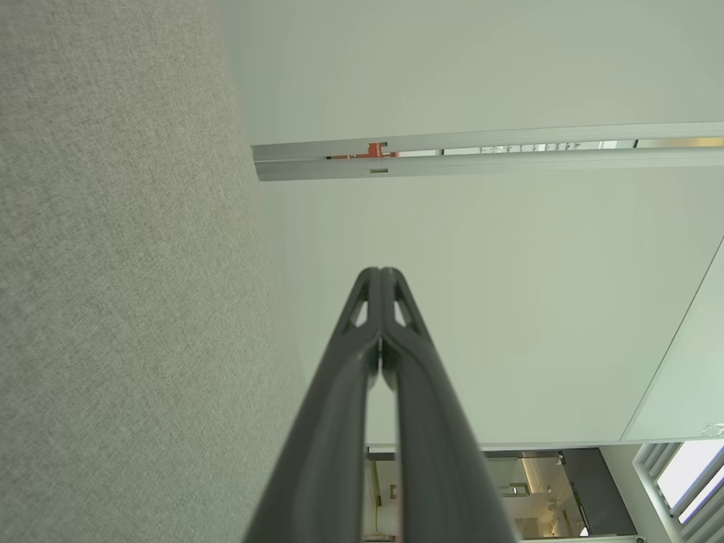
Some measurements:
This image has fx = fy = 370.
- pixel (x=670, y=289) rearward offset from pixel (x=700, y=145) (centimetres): 17
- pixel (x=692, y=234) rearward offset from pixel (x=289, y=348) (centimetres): 23
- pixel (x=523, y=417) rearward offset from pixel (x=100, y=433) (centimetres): 87
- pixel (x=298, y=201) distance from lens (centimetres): 77
